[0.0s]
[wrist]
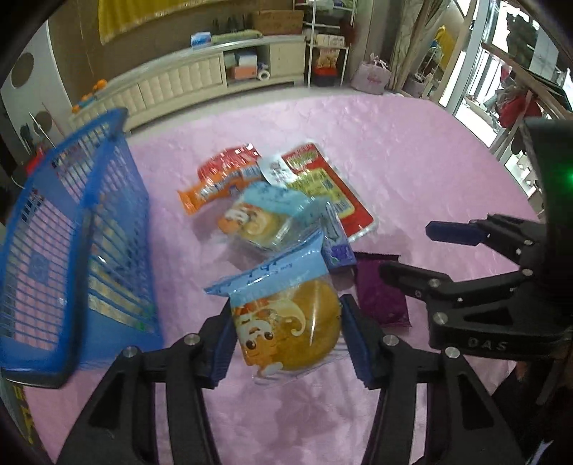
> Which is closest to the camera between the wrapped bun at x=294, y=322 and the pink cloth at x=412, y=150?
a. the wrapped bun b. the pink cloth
a
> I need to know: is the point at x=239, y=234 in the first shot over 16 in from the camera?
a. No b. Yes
a
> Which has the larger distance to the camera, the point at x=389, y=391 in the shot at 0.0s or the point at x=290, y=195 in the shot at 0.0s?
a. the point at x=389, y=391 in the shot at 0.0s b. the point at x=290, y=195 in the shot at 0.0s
b
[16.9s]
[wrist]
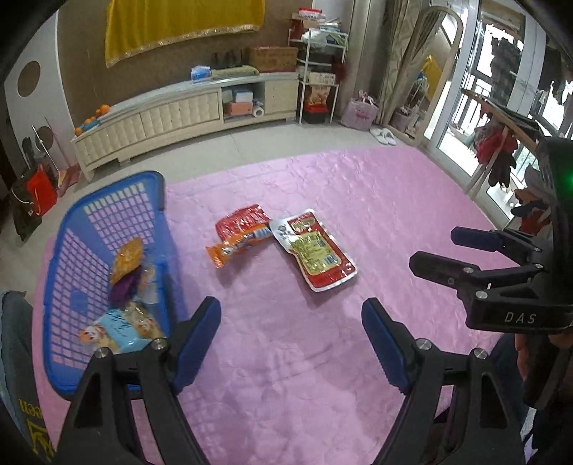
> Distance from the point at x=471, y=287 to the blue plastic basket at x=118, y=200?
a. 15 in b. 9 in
a
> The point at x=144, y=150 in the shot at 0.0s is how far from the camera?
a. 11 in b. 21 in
a
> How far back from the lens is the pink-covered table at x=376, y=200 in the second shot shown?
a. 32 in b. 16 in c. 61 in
b
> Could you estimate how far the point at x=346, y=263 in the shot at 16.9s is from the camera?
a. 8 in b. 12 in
b
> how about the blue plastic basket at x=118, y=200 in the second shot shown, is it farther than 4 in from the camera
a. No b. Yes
b
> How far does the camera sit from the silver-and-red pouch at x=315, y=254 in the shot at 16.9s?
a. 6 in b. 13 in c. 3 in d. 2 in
b
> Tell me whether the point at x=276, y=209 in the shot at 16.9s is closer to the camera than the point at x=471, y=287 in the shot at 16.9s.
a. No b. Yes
a
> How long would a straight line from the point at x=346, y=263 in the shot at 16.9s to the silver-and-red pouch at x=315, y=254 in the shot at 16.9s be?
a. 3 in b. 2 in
b
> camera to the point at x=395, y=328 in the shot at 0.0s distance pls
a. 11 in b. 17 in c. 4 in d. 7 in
d
